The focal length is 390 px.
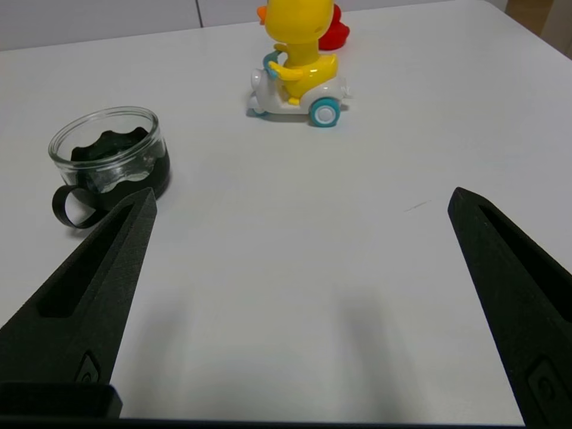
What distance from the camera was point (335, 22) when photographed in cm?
45.2

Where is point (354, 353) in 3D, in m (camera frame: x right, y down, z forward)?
(0.033, 0.069, 0.192)

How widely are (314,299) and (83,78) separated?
422 mm

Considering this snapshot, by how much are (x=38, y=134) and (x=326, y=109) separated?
0.942ft

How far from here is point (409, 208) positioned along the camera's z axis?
10.37 inches

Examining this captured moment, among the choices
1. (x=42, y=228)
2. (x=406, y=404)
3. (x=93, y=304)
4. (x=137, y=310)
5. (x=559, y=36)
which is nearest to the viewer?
(x=93, y=304)

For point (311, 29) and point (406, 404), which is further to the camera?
point (311, 29)

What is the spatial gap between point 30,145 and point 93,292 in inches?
14.17

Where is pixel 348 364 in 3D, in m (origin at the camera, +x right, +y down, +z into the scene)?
(0.030, 0.073, 0.188)

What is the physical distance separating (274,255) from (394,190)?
101 mm

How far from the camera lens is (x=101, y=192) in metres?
0.250

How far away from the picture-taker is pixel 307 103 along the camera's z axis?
13.04 inches

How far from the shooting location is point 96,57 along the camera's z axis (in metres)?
0.513

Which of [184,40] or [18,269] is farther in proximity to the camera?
[184,40]

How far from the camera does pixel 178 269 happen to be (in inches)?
9.36

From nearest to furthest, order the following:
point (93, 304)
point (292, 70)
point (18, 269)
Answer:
point (93, 304) → point (18, 269) → point (292, 70)

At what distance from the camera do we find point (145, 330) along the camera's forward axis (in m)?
0.208

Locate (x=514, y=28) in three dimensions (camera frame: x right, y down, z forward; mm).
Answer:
(271, -220, 470)

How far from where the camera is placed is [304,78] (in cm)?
31.8

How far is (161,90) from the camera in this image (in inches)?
16.65

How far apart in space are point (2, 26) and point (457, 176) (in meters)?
0.653

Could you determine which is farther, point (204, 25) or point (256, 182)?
point (204, 25)

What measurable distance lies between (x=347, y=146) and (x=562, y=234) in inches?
6.21
